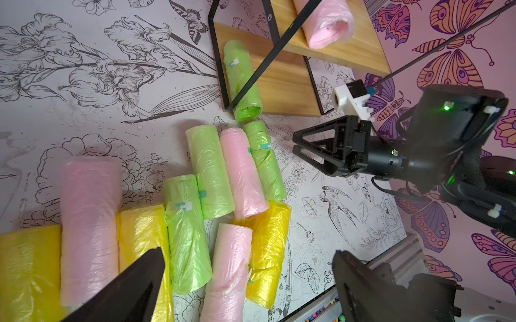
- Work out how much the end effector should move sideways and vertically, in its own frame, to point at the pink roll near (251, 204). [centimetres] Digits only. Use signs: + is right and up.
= (0.3, -10.3)
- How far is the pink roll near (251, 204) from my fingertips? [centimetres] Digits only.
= 19.3
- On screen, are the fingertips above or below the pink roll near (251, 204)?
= below
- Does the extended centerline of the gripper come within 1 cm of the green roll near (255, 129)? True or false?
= false
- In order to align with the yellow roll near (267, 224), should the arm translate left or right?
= right
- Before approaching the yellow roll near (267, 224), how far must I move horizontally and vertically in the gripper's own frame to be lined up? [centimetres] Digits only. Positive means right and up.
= (2.9, -13.4)
